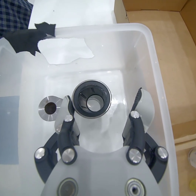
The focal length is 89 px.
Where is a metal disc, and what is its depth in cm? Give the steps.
Position in the image: (48, 109)
Edge pixels: (44, 120), (53, 96)
Size in pixels = sqrt((53 - 44)^2 + (120 - 96)^2) = 26 px
True size: about 3.7 cm
Distance = focal length * true size / size in pixels = 89 * 3.7 / 26 = 12.7 cm
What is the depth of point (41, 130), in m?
0.171
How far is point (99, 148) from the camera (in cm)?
16.8
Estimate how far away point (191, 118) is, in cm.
17.9
